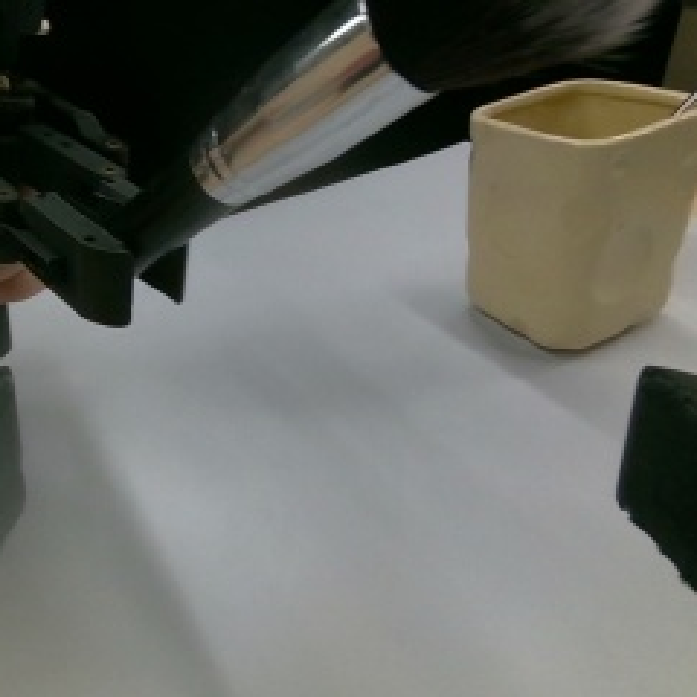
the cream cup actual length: 13.7 cm
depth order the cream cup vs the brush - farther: The cream cup
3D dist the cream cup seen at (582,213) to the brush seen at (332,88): 20.7 cm
